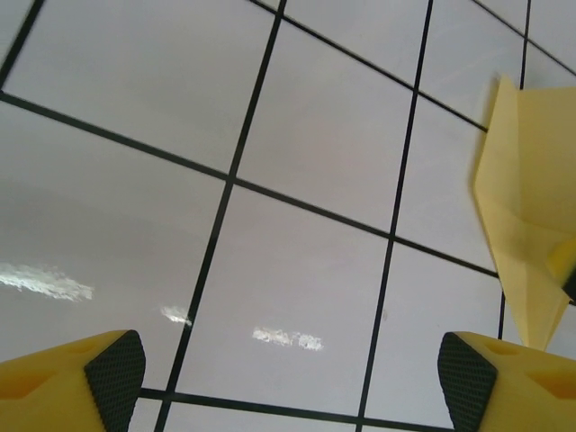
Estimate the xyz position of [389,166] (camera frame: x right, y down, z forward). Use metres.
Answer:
(0.062, -0.031, 0.214)

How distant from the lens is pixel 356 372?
0.187 metres

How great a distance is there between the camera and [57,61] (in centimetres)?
15.0

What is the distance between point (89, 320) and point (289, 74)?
6.08 inches

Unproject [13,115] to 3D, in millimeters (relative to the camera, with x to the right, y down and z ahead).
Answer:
(-109, -41, 141)

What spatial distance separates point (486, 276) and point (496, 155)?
8.8 centimetres

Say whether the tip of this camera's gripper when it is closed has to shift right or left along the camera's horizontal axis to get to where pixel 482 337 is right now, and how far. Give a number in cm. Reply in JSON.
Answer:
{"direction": "right", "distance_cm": 4.6}

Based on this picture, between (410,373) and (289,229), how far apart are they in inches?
4.30

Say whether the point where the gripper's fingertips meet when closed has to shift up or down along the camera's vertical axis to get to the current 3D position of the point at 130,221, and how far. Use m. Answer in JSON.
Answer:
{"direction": "up", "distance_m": 0.033}

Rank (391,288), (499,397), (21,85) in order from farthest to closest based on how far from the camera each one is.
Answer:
(391,288) > (21,85) > (499,397)

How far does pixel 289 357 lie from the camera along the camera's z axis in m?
0.173

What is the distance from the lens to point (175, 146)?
165 mm

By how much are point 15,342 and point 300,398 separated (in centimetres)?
12.3

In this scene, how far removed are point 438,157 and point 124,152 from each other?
18.7 cm

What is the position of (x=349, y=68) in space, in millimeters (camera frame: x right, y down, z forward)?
(38, -89, 212)

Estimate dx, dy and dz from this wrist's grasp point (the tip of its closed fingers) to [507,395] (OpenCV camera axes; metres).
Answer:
(0.040, -0.001, -0.027)

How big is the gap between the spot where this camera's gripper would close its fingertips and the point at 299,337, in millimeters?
87

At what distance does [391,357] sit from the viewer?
0.646ft

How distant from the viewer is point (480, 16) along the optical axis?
0.884 ft

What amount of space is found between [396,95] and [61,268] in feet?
0.671

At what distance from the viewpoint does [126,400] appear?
8.7cm

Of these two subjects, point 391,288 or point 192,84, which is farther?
point 391,288

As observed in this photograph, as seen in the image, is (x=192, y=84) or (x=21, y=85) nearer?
(x=21, y=85)

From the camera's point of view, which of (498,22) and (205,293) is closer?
(205,293)

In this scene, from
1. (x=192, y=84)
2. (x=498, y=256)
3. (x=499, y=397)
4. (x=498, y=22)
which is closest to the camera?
(x=499, y=397)

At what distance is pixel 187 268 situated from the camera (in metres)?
0.160

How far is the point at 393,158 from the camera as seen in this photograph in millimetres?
217
